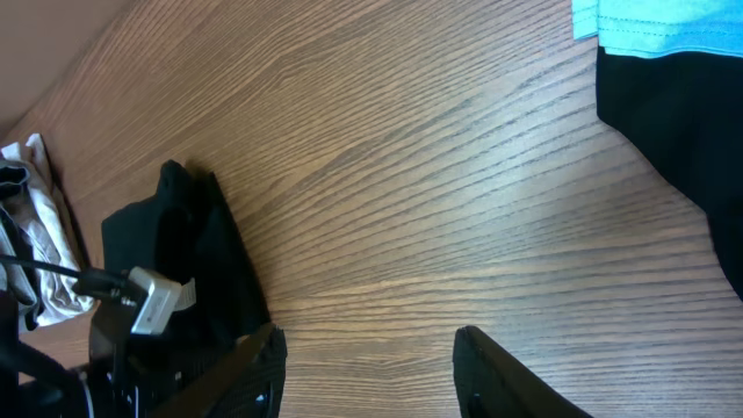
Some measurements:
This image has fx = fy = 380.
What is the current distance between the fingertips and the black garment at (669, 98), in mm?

216 mm

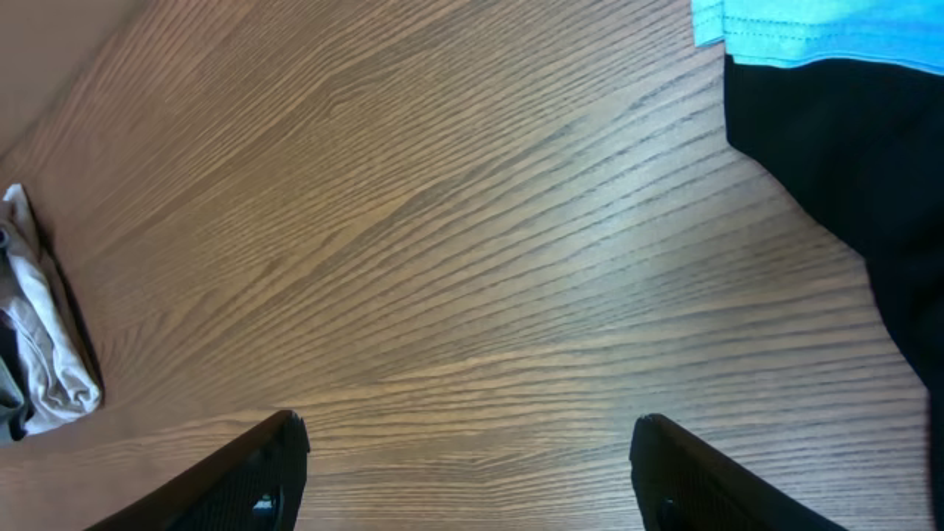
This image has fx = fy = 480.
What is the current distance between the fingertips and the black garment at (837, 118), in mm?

212 mm

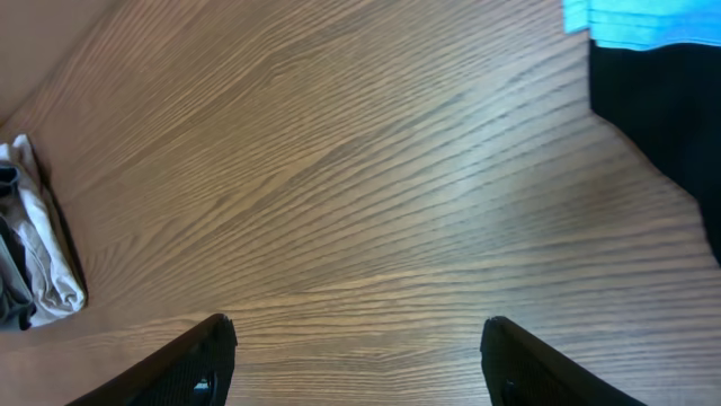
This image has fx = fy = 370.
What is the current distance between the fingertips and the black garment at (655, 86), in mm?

219 mm

